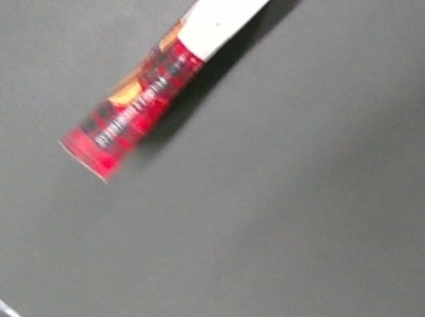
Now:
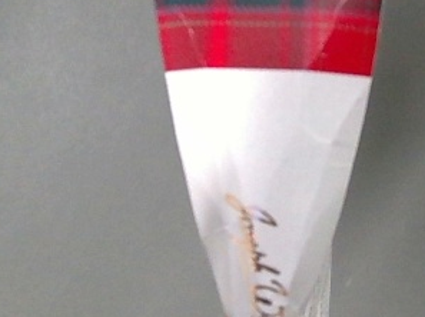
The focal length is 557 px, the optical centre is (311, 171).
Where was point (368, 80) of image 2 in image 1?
moved
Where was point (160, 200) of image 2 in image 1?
[315, 45]
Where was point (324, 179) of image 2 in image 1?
moved
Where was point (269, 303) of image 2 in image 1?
moved
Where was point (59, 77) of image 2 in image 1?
out of view
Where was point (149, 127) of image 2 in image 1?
out of view
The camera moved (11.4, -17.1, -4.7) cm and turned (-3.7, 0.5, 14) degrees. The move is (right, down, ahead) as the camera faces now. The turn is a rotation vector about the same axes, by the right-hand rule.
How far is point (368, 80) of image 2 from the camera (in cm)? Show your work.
Match in image 1: it moved, so can't triangulate
Depth by eye ≈ 12.6 cm
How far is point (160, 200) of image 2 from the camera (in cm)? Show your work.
Match in image 1: (315, 45)
Lens distortion: small
Without the rotation = (315, 45) rotated by (3.7, -0.5, -14) degrees = (275, 10)
Parallax in y = 10 − 200 = -190 px
Pixels from centre = 10 − 171 = -161 px
Depth = (focal length × move down − pixels from centre × move ahead) ÷ parallax = (557 × (-17.1) − (-161) × (-4.7)) ÷ (-190) = (-9524.7 − 756.7) ÷ (-190) = -10281.4 ÷ (-190) = 54.1 cm
